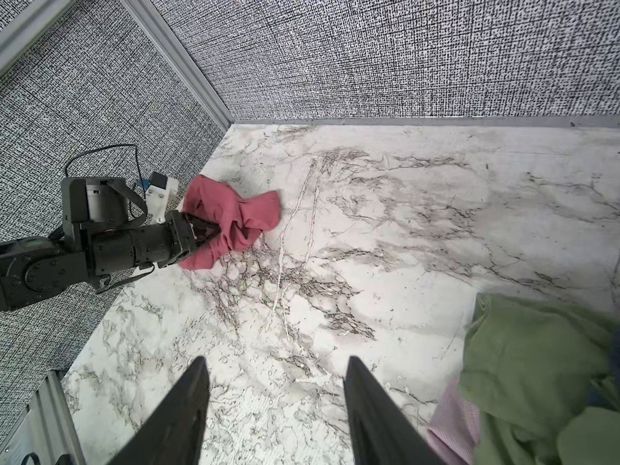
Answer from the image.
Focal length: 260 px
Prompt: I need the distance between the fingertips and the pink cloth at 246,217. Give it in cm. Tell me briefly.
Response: I'd put it at 37.5 centimeters.

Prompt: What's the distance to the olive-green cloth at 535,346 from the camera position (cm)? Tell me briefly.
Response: That's 19.6 centimeters.

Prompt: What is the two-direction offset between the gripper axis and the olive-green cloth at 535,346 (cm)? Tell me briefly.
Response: It's 19.6 centimeters to the right and 7.8 centimeters down.

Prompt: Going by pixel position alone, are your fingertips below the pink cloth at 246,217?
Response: Yes.

